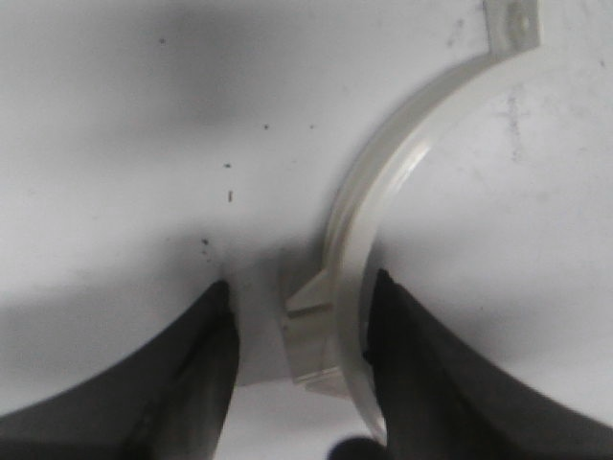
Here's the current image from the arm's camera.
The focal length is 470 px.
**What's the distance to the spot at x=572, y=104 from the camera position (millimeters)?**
Approximately 125 mm

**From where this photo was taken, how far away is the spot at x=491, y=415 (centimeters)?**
Approximately 6.7 cm

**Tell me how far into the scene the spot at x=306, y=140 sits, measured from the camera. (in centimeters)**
Approximately 11.6 cm

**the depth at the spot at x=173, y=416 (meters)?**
Approximately 0.073 m

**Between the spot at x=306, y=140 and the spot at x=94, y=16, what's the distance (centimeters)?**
Approximately 5.4 cm

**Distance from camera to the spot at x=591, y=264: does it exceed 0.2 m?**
Nope

